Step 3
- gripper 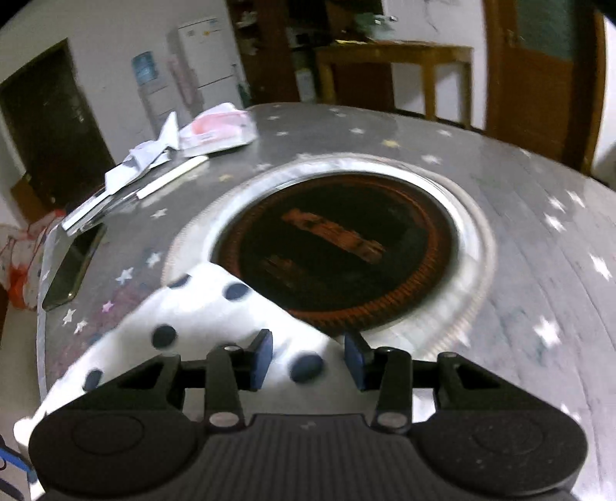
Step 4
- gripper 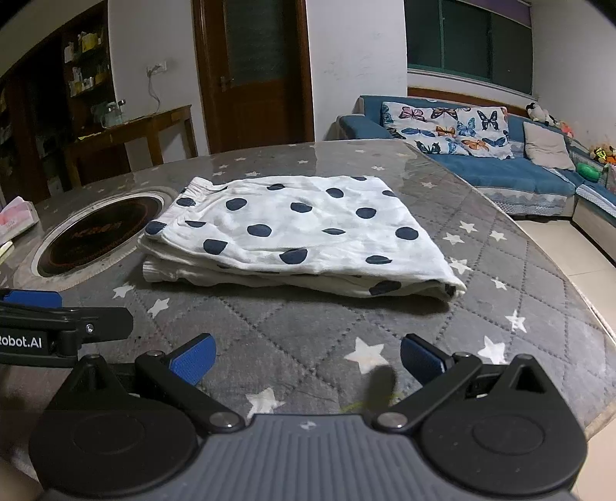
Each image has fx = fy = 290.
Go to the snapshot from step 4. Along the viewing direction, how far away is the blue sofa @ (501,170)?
Approx. 156.1 cm

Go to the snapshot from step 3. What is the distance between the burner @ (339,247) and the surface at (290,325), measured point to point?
Approx. 10.9 cm

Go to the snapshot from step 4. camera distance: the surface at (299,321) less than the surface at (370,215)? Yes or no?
Yes

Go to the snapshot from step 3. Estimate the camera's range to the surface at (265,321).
Approx. 17.7 cm

